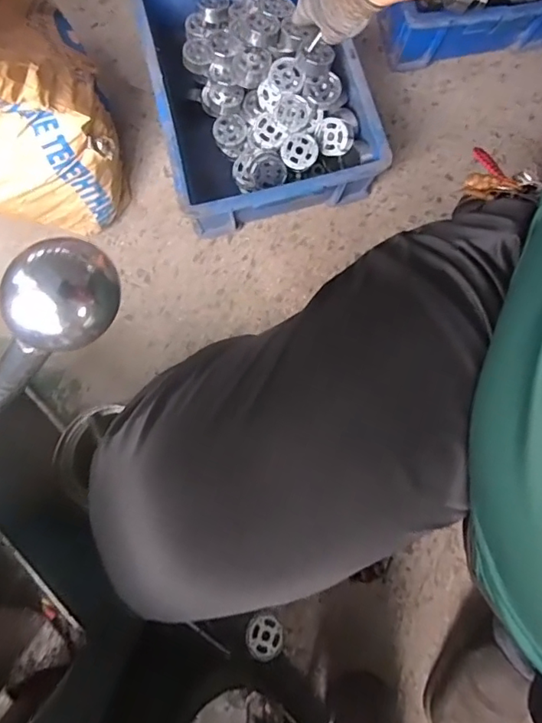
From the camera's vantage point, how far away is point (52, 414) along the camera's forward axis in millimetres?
787

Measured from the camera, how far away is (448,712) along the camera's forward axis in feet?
2.492

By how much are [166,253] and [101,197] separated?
132mm

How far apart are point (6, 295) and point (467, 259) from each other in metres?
0.349

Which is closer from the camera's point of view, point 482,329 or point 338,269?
point 482,329

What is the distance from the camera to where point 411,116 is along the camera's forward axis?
0.804 m

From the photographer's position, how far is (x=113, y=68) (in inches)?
31.07

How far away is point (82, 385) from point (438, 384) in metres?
0.577

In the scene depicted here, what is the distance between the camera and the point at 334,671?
0.789m

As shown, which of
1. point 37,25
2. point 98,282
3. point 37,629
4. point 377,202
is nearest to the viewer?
point 98,282

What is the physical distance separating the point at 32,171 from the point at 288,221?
38.1cm

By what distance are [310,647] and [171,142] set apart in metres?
0.702

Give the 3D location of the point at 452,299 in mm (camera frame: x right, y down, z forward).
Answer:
(130, -49, 373)

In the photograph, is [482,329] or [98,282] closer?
[98,282]

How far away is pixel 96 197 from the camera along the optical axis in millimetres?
722

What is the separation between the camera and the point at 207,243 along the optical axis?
805 mm

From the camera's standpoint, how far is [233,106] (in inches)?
27.72

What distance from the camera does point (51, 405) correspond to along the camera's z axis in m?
0.800

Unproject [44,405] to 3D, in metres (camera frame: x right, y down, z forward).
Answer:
(-0.327, 0.050, 0.791)

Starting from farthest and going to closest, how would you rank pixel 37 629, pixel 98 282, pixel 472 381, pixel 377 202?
1. pixel 377 202
2. pixel 37 629
3. pixel 472 381
4. pixel 98 282

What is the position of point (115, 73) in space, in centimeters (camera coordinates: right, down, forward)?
(-26.7, -49.0, 79.1)

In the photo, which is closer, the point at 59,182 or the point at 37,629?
the point at 37,629

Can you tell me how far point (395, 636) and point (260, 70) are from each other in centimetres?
78.6
